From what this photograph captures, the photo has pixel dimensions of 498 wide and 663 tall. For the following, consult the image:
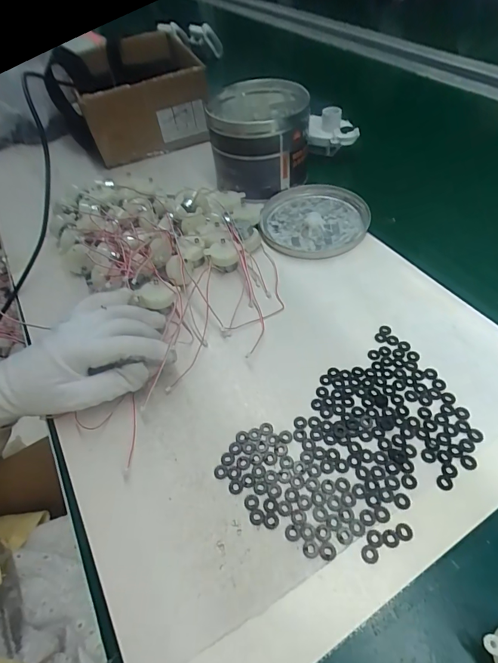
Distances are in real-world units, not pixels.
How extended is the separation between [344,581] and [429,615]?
0.163ft

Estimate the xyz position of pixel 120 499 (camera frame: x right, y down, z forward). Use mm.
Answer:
(-95, 125, 280)

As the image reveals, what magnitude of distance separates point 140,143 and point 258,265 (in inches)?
11.62

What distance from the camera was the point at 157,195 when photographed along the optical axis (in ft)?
1.491

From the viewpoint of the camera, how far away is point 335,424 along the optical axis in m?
0.301

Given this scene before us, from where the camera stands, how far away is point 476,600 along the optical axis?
0.226 meters

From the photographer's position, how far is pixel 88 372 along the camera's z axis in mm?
309

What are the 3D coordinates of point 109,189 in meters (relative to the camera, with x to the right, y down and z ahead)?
(-0.183, -0.186, 0.495)

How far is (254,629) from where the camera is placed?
0.226m

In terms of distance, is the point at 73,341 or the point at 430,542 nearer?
the point at 430,542

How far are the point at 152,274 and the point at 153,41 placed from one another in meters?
0.406

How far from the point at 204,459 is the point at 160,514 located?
4.8 centimetres

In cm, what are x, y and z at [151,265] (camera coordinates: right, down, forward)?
(-10.1, -6.8, 39.0)

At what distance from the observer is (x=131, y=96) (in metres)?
0.503

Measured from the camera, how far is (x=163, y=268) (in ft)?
1.303

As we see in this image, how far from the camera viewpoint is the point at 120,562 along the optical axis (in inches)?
10.11

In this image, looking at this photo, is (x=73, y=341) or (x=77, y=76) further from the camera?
(x=77, y=76)

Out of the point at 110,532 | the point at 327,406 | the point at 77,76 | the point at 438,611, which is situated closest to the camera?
the point at 438,611

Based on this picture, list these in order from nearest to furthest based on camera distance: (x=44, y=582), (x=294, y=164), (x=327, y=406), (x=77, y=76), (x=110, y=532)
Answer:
(x=110, y=532) < (x=327, y=406) < (x=44, y=582) < (x=294, y=164) < (x=77, y=76)

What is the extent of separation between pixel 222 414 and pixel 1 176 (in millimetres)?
578

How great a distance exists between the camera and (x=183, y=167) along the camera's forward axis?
54.8 centimetres

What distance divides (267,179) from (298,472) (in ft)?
1.155

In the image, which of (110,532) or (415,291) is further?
(415,291)
